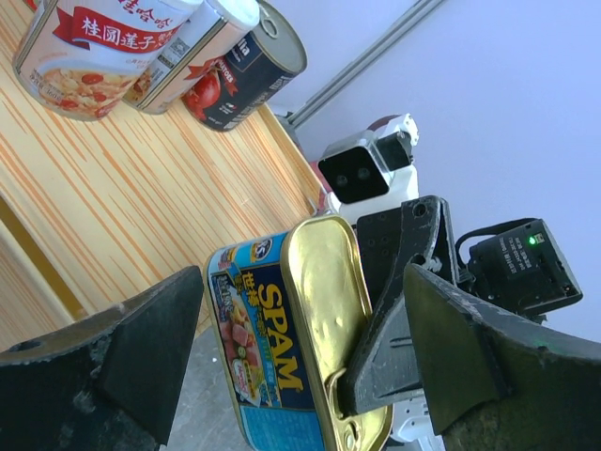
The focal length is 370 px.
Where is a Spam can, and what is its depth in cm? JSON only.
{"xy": [291, 310], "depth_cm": 13.1}
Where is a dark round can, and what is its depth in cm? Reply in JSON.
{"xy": [268, 58], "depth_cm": 30.5}
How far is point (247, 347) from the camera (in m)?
0.145
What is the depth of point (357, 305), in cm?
16.1
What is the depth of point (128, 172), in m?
0.267
